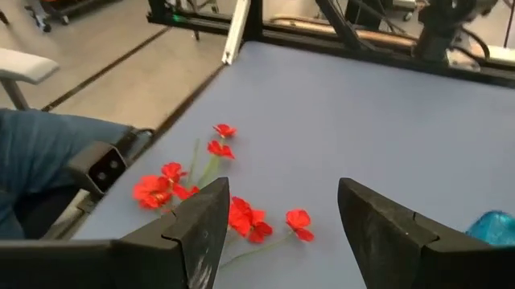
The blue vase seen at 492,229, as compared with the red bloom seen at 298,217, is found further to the right in the image.
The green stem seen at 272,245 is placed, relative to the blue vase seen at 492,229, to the left in this shot.
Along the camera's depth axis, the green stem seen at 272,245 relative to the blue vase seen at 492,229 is farther.
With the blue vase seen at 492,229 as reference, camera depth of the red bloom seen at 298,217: farther.
